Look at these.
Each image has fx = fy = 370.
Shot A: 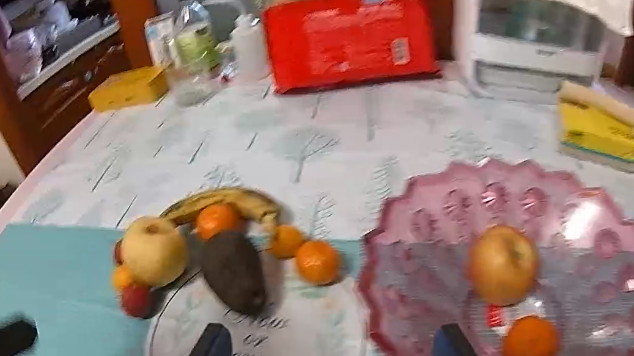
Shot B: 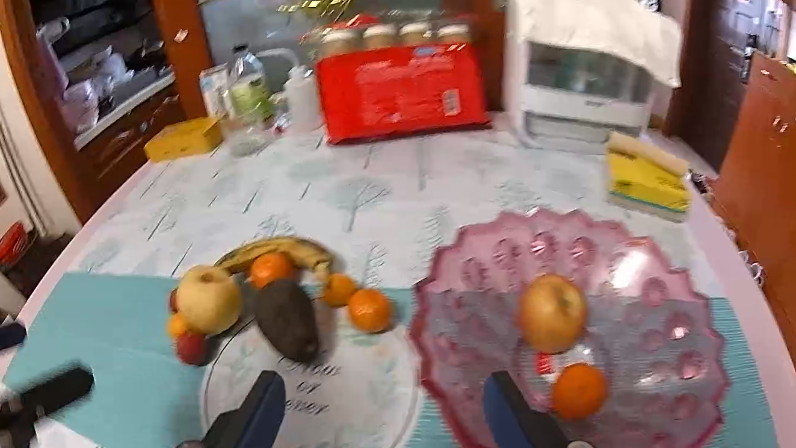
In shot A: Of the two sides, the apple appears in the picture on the right.
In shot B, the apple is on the right.
